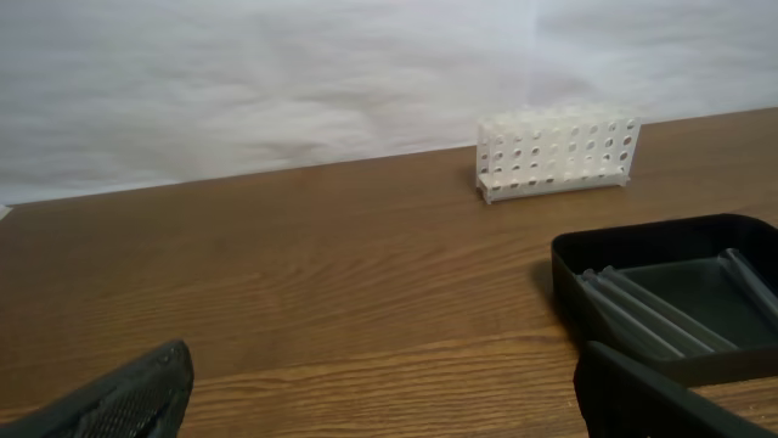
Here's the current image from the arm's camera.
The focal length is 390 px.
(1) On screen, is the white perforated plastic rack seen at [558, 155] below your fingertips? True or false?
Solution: False.
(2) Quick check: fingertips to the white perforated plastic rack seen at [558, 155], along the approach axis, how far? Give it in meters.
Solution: About 0.376 m, forward only.
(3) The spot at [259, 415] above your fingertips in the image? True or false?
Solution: False.
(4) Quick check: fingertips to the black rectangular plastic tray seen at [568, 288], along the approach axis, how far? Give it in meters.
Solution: About 0.185 m, forward only.
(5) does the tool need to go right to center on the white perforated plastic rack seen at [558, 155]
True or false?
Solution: True.
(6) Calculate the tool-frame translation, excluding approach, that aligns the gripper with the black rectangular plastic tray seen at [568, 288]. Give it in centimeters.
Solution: Shift 14.1 cm to the right and 11.0 cm down.
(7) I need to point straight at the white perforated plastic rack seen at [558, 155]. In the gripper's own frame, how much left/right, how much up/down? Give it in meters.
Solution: In the gripper frame, pointing the fingers straight at the white perforated plastic rack seen at [558, 155] calls for a shift of 0.195 m to the right and 0.060 m down.
